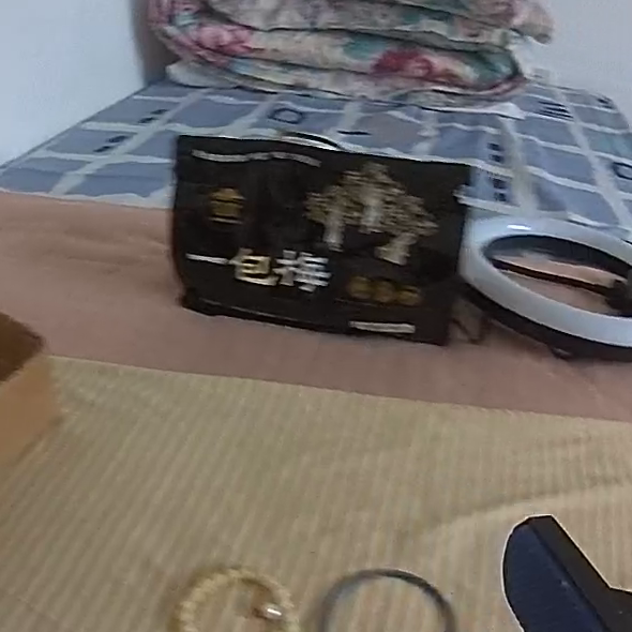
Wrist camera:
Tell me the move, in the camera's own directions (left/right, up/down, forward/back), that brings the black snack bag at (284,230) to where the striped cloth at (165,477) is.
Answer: 8.1 cm to the left; 16.8 cm down; 10.9 cm back.
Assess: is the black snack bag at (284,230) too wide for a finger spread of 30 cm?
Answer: No.
